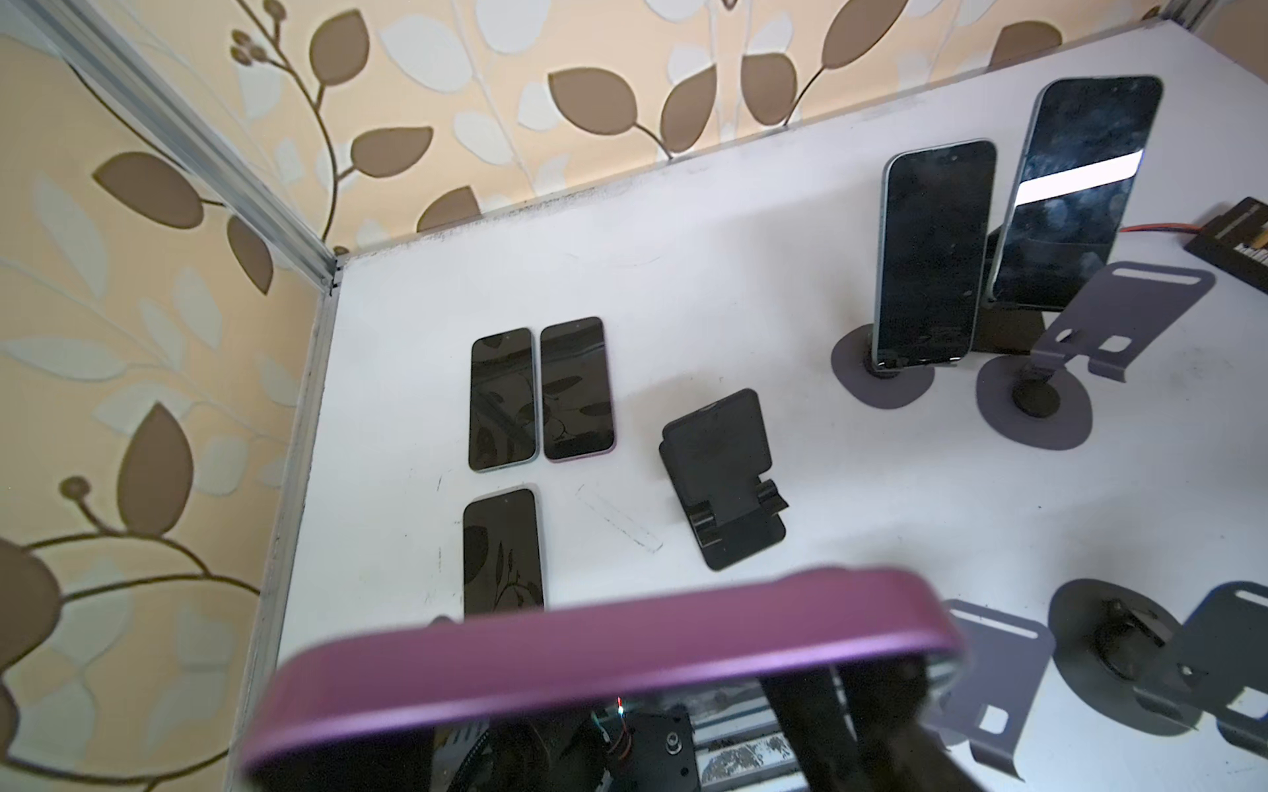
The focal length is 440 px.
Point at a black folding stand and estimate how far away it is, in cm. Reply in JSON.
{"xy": [728, 474], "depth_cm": 31.4}
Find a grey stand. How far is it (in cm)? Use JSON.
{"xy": [1111, 329], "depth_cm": 31.2}
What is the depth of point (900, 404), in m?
0.393
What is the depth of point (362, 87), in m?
0.481
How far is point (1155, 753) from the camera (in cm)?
27.2
